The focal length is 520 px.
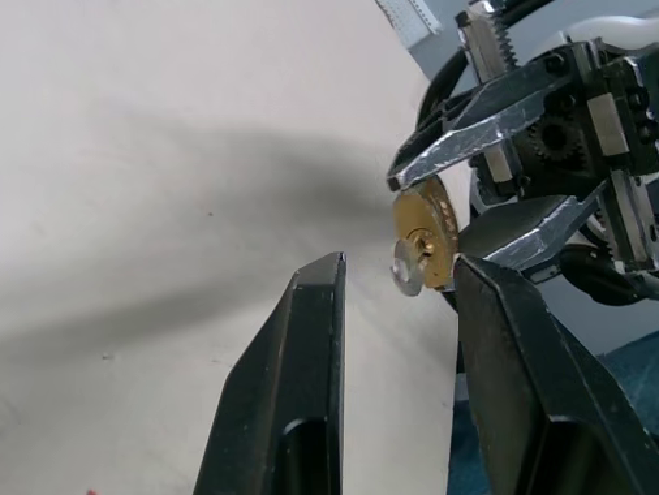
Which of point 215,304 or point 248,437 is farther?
point 215,304

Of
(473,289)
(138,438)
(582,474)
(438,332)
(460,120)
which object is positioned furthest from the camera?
(438,332)

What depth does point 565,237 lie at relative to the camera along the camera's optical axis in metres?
0.14

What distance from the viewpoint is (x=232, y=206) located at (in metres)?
0.25

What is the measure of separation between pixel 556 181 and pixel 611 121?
24 millimetres

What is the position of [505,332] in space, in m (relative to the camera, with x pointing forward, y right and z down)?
(0.070, 0.024, 0.012)

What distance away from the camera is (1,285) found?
0.507 ft

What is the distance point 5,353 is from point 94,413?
0.03 m

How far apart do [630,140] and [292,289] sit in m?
0.12

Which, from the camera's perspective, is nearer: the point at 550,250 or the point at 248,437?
the point at 248,437

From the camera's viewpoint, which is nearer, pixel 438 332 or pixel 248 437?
pixel 248 437

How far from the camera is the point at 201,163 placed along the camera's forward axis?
24.7 centimetres

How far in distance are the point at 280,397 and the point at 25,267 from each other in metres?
0.13

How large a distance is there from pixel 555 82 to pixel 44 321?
6.51 inches

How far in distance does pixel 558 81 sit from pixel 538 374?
0.344 ft

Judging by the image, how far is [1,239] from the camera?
0.527 feet

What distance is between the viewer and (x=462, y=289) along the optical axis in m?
0.09

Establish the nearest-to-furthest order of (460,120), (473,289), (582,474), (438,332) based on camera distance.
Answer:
(582,474) → (473,289) → (460,120) → (438,332)

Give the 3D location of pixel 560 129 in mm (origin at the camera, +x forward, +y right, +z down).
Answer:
(150, 70, -36)

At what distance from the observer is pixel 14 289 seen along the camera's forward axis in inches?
6.18

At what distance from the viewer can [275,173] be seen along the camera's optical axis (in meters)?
0.29

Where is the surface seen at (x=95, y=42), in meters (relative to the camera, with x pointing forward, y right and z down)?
(0.230, -0.104, -0.091)

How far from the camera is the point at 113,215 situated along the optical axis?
196 mm
